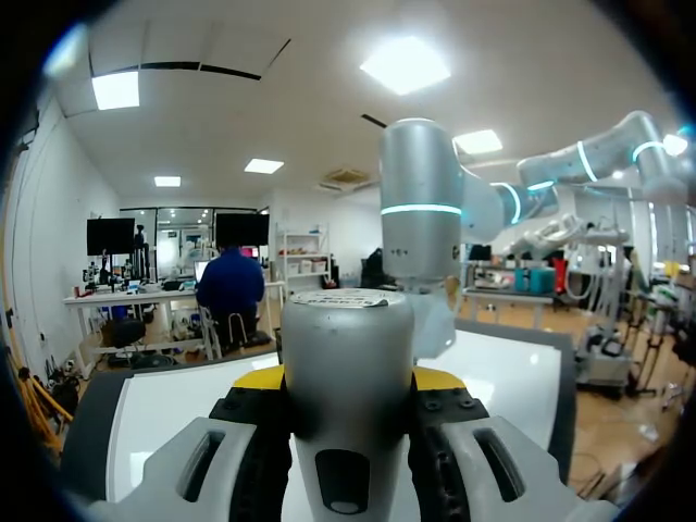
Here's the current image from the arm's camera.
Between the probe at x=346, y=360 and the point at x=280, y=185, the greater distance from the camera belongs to the point at x=280, y=185.
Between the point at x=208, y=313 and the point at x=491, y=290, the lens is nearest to the point at x=491, y=290.
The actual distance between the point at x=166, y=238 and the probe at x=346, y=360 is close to 6.21 m.
